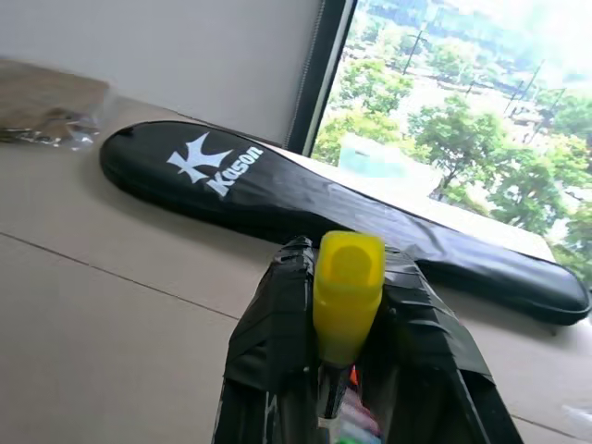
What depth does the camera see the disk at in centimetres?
no disk visible

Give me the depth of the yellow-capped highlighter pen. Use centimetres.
6.1

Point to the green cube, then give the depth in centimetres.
no green cube in this image

